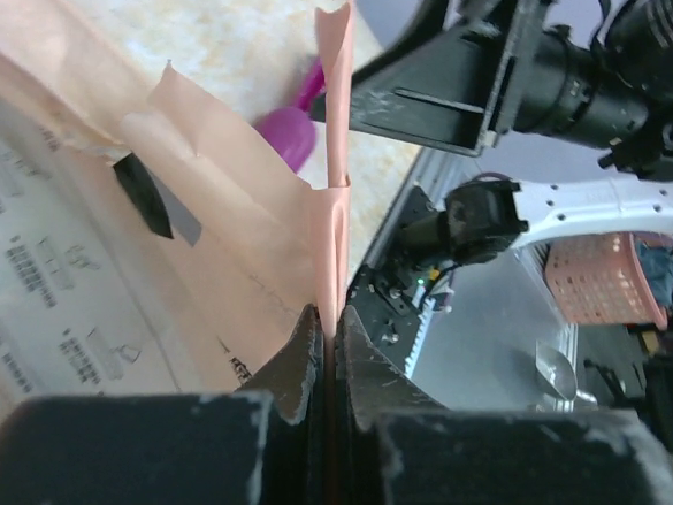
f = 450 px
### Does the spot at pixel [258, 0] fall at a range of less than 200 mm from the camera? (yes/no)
No.

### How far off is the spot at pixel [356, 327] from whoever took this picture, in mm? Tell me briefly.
The distance from the camera to the spot at pixel [356, 327] is 122 mm.

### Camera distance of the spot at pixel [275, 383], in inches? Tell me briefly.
The distance from the camera to the spot at pixel [275, 383] is 3.3 in.

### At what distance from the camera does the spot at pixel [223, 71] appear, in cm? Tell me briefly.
The camera is separated from the spot at pixel [223, 71] by 44.4 cm.

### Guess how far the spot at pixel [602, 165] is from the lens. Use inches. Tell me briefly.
In this image, the depth of the spot at pixel [602, 165] is roughly 13.3 in.

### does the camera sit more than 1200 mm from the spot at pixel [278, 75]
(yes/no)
No.

